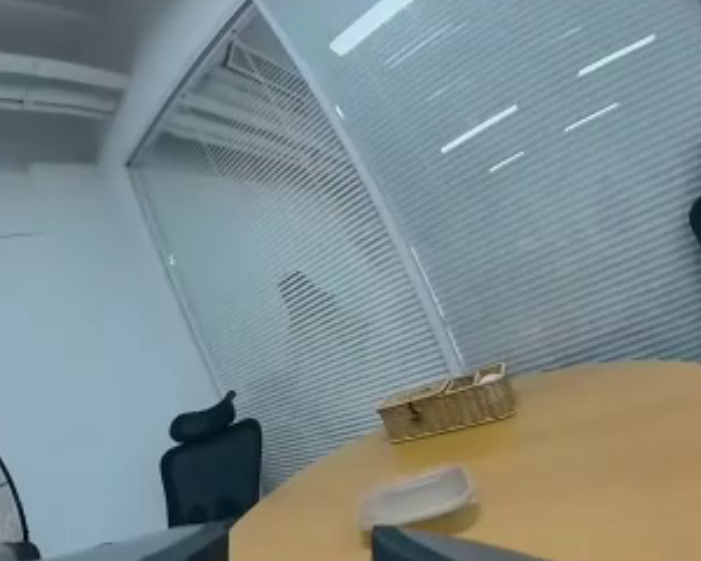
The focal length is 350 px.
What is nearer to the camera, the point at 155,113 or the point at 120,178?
the point at 155,113

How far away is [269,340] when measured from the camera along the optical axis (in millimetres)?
1409

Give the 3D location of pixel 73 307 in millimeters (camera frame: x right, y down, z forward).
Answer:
(-1285, 80, 1353)

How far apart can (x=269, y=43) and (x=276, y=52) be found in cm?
6.4

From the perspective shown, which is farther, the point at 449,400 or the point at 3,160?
the point at 3,160

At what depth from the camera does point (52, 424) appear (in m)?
1.054

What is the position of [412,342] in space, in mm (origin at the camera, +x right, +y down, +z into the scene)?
(201, 195, 1127)

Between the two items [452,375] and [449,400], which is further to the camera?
[452,375]

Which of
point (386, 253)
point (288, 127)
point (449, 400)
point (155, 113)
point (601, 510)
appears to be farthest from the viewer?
point (155, 113)

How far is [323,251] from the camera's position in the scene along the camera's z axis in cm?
125.3

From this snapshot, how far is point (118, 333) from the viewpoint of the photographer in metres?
1.442

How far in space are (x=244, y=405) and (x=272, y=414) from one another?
174mm

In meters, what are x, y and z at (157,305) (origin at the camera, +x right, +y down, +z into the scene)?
(-0.989, 0.102, 1.654)

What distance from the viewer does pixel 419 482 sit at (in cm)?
51.7

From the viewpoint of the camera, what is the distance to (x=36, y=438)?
0.982 metres

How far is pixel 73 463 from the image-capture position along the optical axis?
103.7 centimetres

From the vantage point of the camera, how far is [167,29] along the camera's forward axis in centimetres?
149.4

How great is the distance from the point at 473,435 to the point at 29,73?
2.254m

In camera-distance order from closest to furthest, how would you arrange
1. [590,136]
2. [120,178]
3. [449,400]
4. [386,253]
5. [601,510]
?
[601,510], [449,400], [590,136], [386,253], [120,178]

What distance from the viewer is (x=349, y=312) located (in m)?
1.226

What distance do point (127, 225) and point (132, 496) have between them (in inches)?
56.59

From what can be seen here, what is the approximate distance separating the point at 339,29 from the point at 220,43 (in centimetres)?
59.0

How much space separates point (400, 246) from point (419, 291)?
0.484 ft
